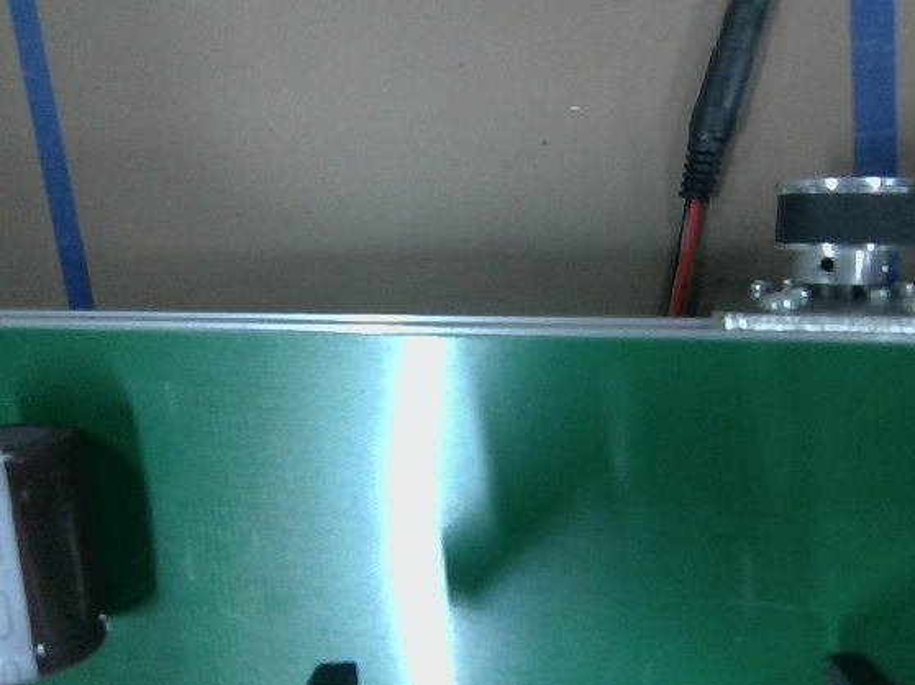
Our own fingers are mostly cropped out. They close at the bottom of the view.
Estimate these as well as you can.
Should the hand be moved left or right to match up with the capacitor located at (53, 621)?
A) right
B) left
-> B)
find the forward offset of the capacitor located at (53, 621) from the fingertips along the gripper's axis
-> 1.0 cm
